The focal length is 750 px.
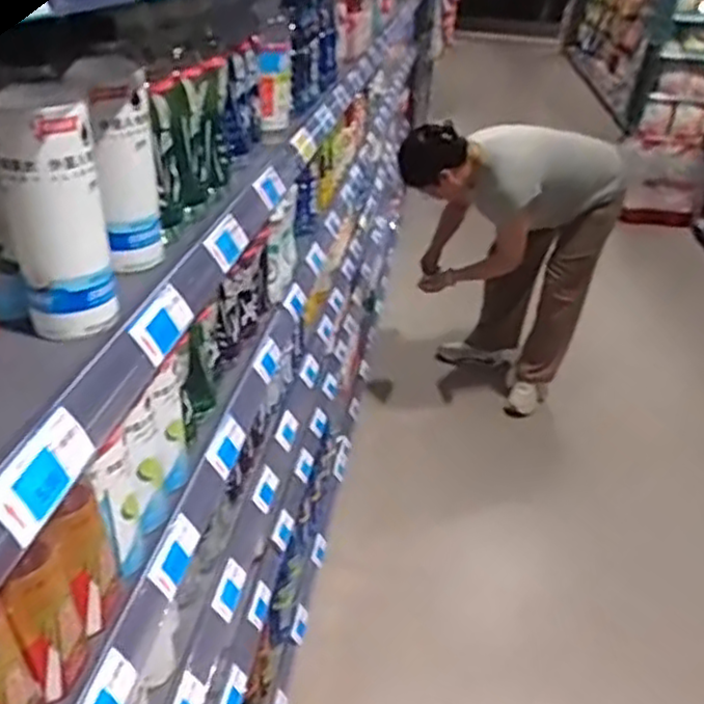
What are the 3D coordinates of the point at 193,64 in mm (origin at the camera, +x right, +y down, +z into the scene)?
(-167, -302, 791)

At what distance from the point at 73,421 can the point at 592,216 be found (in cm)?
255.3

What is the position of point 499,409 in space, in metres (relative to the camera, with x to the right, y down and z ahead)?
(0.552, 0.217, 2.842)

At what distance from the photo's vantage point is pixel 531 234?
275.7 centimetres

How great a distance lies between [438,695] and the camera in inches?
61.30

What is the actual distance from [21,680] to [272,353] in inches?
28.53

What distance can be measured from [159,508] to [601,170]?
237.8 centimetres

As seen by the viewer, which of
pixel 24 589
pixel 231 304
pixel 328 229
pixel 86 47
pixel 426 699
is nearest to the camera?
pixel 24 589

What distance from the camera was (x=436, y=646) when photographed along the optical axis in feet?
5.645

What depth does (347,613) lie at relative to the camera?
1718mm

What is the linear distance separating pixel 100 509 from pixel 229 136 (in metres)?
0.542

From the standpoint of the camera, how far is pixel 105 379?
1.796 feet

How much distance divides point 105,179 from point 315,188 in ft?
3.398

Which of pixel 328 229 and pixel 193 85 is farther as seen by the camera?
pixel 328 229

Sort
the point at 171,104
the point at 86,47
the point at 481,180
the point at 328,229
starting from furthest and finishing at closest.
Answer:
the point at 481,180 → the point at 328,229 → the point at 171,104 → the point at 86,47

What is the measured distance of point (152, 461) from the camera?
756mm

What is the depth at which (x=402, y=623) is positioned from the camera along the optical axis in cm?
171.6

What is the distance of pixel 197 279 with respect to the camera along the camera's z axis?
0.740m

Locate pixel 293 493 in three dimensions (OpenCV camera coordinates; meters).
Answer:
(-0.137, 0.331, 1.736)

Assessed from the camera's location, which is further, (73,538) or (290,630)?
(290,630)

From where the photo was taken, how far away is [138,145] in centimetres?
65.3

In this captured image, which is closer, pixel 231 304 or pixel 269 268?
pixel 231 304

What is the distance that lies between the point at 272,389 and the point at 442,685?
2.458 feet
